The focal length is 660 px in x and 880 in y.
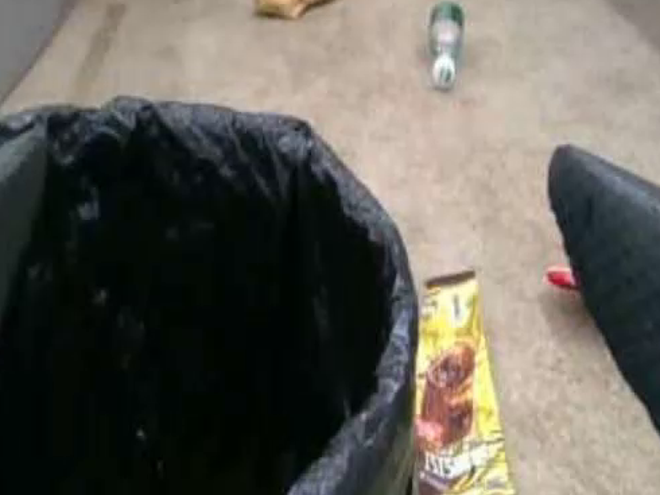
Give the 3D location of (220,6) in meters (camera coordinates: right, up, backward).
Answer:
(-0.225, 0.370, -1.287)

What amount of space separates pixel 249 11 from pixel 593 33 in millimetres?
631

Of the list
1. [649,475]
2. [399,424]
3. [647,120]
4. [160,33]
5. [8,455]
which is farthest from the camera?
[160,33]

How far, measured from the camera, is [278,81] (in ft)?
3.474

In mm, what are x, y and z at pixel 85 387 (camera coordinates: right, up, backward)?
(-153, -65, -397)

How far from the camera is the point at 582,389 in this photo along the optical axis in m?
0.638

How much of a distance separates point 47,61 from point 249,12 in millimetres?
397

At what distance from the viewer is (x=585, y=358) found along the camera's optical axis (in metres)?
0.663

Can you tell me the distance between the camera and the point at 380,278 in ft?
0.963

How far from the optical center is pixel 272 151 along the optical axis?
1.171ft

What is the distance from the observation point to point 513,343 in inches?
26.54

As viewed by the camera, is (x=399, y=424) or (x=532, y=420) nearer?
(x=399, y=424)

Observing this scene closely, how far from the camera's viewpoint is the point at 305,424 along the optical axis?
0.390 metres

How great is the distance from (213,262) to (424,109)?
67.0 centimetres

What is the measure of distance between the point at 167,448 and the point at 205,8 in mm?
976

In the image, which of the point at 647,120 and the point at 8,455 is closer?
the point at 8,455

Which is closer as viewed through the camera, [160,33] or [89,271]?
[89,271]

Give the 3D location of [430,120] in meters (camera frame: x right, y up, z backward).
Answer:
(0.144, 0.142, -0.973)

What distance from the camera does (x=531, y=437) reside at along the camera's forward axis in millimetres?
599

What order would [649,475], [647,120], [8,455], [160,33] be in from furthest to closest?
[160,33] > [647,120] > [649,475] > [8,455]

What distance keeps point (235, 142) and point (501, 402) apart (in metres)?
0.362

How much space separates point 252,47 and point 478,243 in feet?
1.816

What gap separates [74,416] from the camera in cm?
39.9
